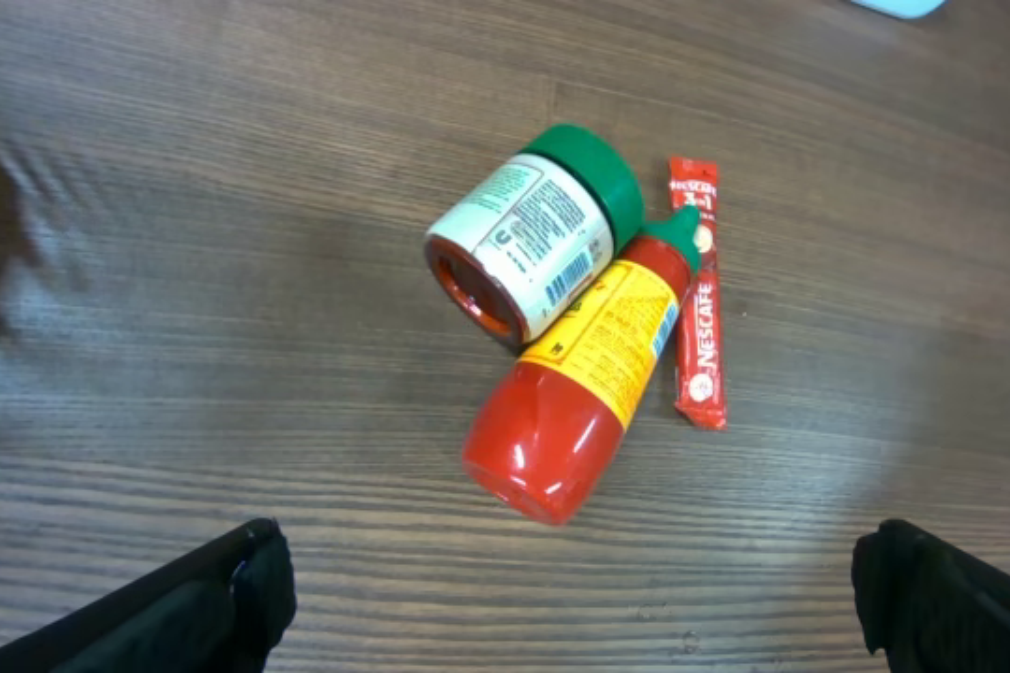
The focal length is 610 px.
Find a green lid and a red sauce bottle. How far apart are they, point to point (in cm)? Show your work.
Green lid: pixel (567, 143), depth: about 26.6 cm
Red sauce bottle: pixel (554, 417), depth: about 24.5 cm
Difference in the image plane: about 11.8 cm
Depth difference = 26.6 - 24.5 = 2.1 cm
Total distance = sqrt(difference in the image plane^2 + depth difference^2) = sqrt(11.8^2 + 2.1^2) = 12.0 cm
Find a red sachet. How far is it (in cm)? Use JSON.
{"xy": [691, 174], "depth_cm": 34.7}
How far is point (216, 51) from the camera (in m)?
0.278
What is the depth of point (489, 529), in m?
0.286
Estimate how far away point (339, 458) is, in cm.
26.9
